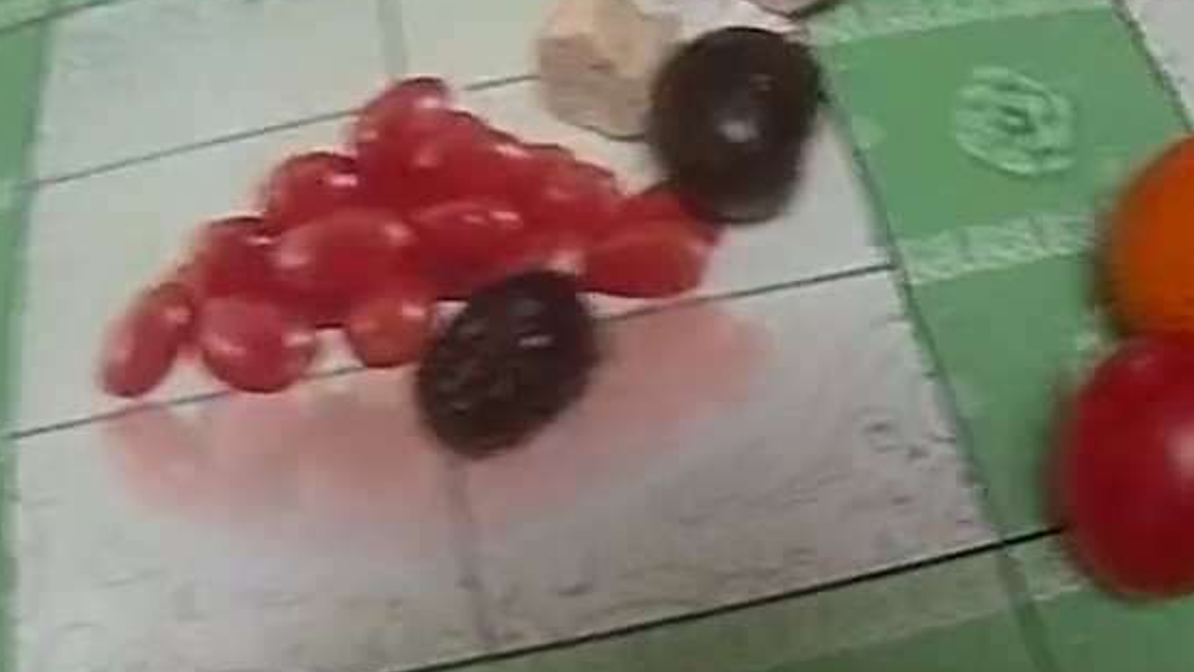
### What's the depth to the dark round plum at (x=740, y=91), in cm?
18.6 centimetres

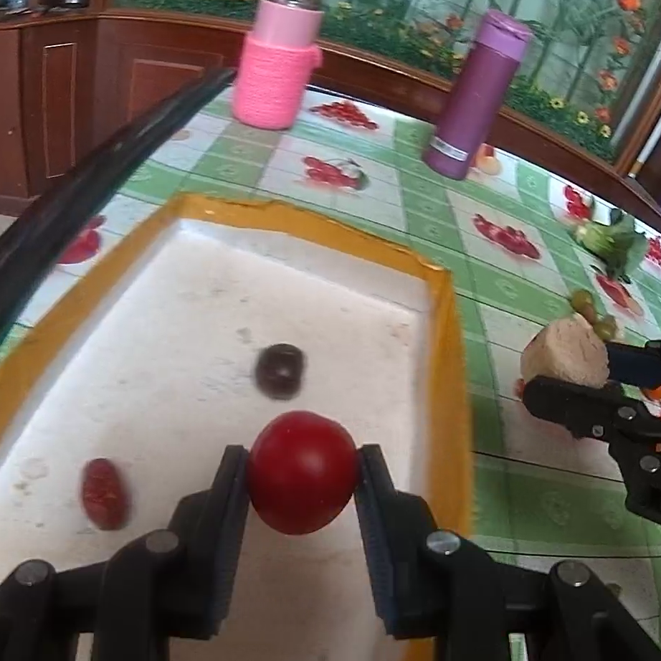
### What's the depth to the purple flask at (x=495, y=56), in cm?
37.5 centimetres

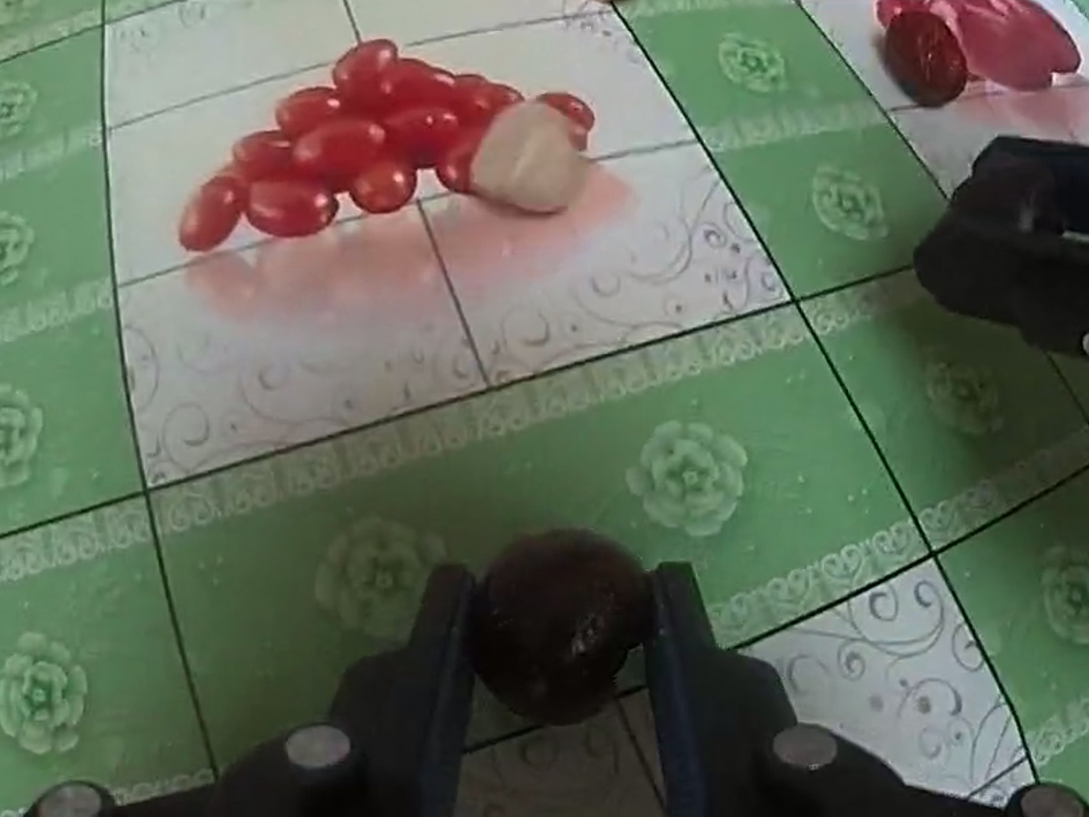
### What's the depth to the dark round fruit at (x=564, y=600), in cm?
10.7 centimetres

